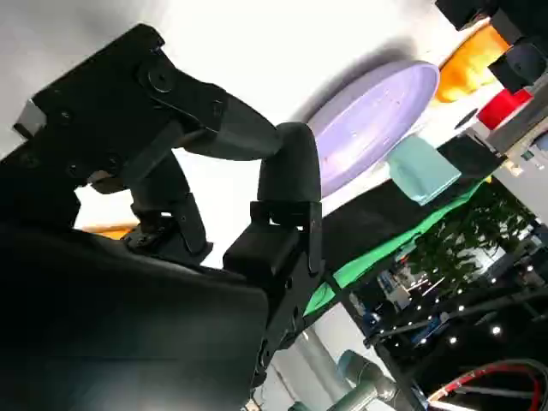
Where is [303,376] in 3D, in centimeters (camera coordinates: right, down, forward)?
(14.1, 81.6, 161.8)

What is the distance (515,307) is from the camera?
4.470m

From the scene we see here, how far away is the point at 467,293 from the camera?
476.0 cm

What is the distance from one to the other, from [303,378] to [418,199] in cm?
138.6

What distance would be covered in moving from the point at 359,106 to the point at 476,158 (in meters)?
0.975

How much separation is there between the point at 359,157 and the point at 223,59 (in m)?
0.278

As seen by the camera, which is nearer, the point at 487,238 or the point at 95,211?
the point at 95,211

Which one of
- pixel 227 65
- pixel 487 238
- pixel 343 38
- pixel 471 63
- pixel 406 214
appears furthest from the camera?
pixel 487 238

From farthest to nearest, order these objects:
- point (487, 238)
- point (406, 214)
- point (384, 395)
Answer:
point (487, 238)
point (384, 395)
point (406, 214)

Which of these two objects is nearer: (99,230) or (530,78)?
(530,78)

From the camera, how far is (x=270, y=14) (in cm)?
16.5

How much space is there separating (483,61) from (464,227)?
13.462ft

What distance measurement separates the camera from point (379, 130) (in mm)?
393

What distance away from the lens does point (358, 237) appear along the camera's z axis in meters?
0.964

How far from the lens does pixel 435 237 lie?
410.9 cm

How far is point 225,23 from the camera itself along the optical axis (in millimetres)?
154

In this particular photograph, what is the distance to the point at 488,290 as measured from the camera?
4.647 meters

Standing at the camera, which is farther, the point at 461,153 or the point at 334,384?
the point at 334,384

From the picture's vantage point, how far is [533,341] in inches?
168.67

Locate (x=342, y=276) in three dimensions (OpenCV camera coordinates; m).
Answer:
(0.199, 0.200, 0.988)

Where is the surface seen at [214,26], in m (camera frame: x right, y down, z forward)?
(-0.027, -0.083, 0.152)

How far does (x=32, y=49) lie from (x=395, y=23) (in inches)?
8.85

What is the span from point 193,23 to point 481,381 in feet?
18.592
